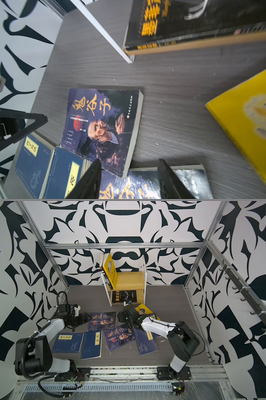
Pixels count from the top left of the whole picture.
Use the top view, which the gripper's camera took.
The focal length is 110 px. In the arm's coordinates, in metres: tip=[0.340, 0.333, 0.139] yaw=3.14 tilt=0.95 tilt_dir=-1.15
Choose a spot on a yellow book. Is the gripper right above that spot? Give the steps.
Yellow book: pixel (261, 124)
Going straight down, the gripper lands at: (161, 155)
Gap right in the picture ~ 0.126 m
Gap up in the picture ~ 0.035 m
Picture right, in the arm's axes = (cos(yaw), sin(yaw)) = (cos(3.14), sin(3.14)) = (-1.000, 0.002)
Picture up, in the arm's axes = (-sin(yaw), cos(yaw)) = (-0.002, -1.000)
Move = gap right * picture right + gap up * picture up = 0.126 * (-1.000, 0.002) + 0.035 * (-0.002, -1.000) = (-0.126, -0.035) m
Goal = tip + move = (0.340, 0.333) + (-0.126, -0.035) = (0.214, 0.298) m
Length of the move = sqrt((-0.126)**2 + (-0.035)**2) = 0.131 m
Lined up (within 0.02 m)? 0.131 >= 0.02, so no
